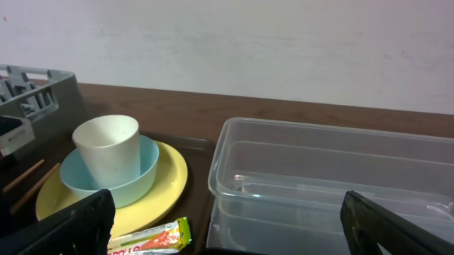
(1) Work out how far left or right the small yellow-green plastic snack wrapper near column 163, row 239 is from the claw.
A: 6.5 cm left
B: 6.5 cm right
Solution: A
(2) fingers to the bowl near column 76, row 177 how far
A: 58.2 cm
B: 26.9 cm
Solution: B
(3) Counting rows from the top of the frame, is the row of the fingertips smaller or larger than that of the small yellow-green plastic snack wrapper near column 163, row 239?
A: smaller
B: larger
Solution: A
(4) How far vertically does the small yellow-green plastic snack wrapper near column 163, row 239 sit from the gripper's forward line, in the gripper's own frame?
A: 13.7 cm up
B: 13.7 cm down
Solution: B
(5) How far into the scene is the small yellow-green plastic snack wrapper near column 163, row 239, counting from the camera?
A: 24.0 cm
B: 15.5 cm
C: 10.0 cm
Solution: A
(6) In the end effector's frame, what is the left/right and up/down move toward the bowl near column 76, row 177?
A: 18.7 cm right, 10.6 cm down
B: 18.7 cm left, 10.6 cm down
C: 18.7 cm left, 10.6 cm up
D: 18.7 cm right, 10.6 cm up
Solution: B
